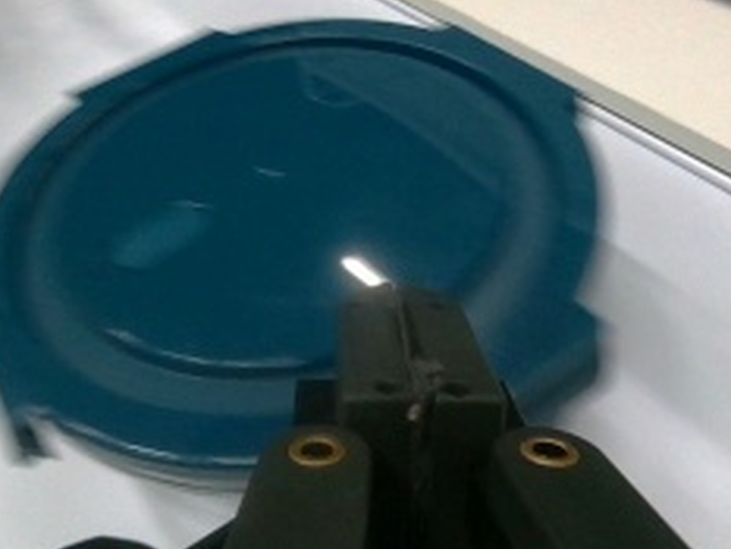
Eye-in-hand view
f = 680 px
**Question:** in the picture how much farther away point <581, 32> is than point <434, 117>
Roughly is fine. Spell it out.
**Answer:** four inches

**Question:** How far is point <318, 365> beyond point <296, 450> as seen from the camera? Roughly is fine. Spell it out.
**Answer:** two inches

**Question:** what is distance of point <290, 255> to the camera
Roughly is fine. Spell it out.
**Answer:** six inches

